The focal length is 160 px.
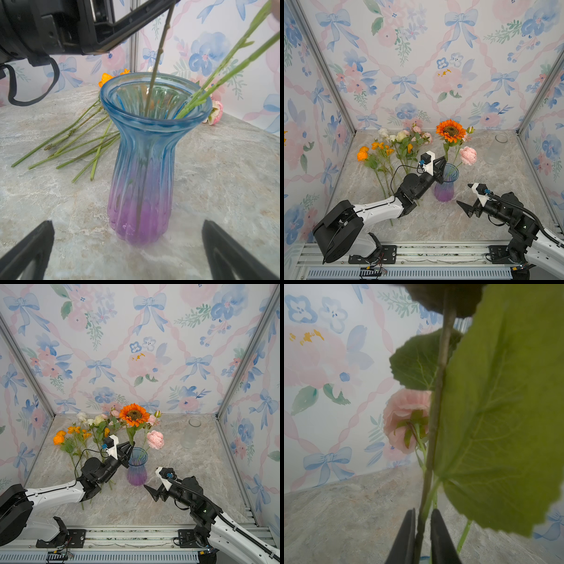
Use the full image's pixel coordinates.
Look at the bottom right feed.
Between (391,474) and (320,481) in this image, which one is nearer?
(320,481)

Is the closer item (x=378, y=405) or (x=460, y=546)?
(x=460, y=546)

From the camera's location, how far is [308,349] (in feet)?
1.346

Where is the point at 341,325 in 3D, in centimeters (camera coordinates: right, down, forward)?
(-23.3, -25.9, 44.8)

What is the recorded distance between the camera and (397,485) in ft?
1.936

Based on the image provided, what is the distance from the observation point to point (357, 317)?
1.533 feet

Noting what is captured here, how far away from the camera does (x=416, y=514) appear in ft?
1.585

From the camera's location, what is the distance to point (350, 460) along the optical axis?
57.7cm

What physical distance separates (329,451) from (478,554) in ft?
1.730

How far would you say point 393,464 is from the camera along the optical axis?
2.393ft

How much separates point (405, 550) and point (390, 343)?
0.599 m

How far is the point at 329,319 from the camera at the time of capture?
16.73 inches

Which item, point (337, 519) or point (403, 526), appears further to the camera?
point (337, 519)

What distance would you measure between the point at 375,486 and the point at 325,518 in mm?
176

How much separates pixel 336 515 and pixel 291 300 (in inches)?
19.92

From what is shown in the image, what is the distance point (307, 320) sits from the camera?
0.395 meters

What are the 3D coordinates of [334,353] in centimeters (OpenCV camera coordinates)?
(-25.9, -18.9, 45.3)
